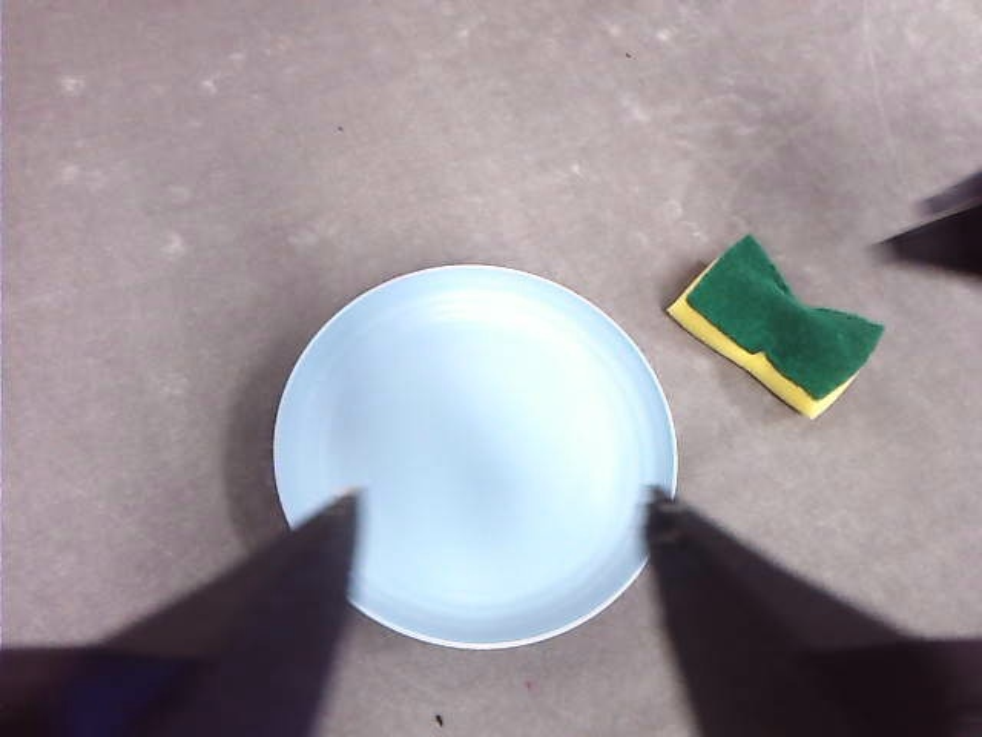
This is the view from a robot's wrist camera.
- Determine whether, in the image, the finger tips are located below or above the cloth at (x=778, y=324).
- below
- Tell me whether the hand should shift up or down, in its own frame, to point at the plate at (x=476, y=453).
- down
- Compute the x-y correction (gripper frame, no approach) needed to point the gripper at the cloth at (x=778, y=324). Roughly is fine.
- right 16 cm; down 4 cm
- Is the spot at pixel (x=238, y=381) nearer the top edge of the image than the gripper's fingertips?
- yes
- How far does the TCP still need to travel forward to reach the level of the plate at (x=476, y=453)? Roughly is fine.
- 21 cm
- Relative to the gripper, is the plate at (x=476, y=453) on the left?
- yes
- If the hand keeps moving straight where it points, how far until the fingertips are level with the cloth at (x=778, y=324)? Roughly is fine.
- 26 cm
